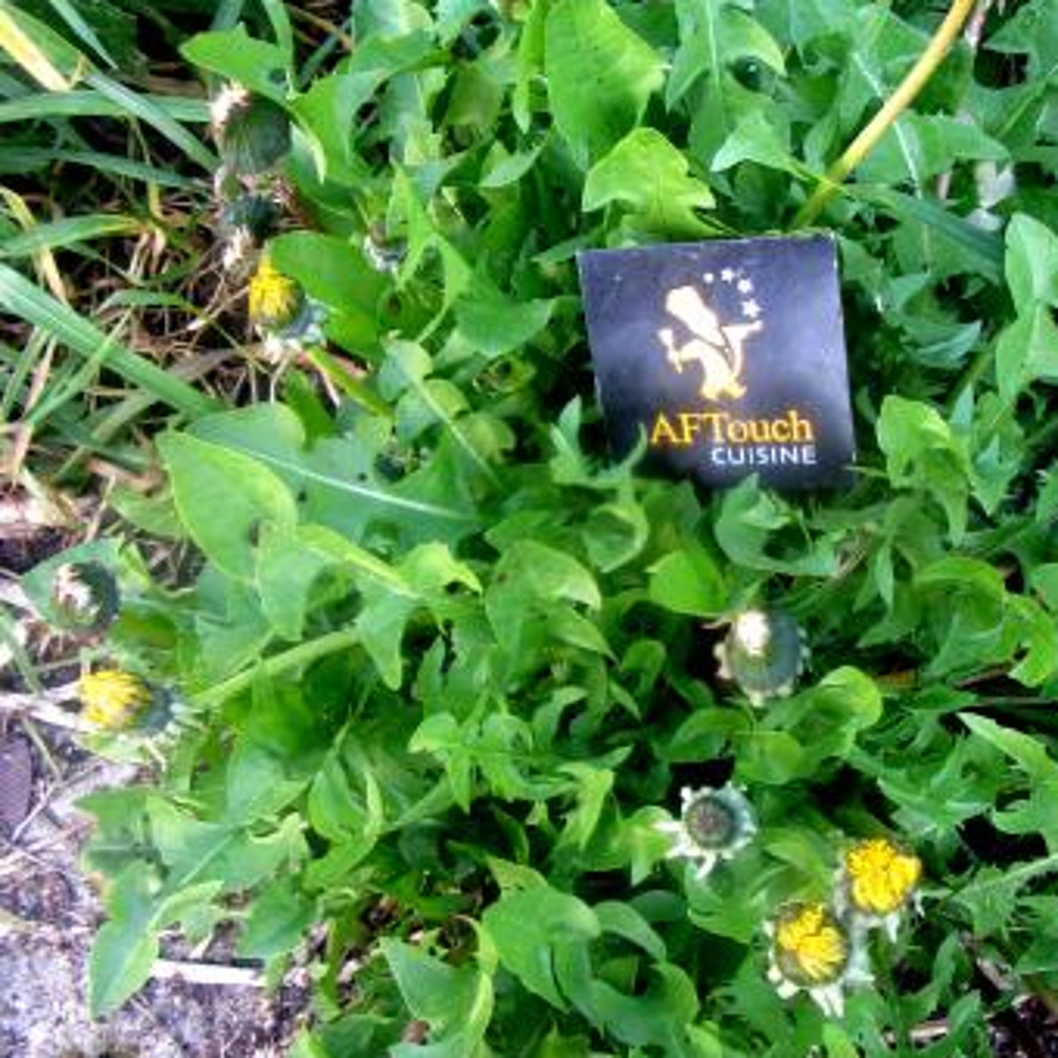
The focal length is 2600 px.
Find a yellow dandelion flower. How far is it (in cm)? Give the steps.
Location: (813, 956)
Opposite edges: (782, 910), (841, 1012)
Size in the image = √((841 − 782)² + (1012 − 910)²) = 118 px
True size ≈ 2.3 cm
Distance = focal length × true size / size in the image = 2600 × 2.3 / 118 = 50.7 cm
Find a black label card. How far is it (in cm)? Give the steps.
Location: (723, 359)
Opposite edges: (580, 262), (851, 443)
Size in the image = √((851 − 580)² + (443 − 262)²) = 326 px
True size ≈ 6.6 cm
Distance = focal length × true size / size in the image = 2600 × 6.6 / 326 = 52.6 cm
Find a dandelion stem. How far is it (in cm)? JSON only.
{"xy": [897, 94], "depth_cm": 47.7}
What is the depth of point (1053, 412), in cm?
58.4
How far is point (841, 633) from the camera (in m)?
0.56
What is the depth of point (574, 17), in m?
0.53
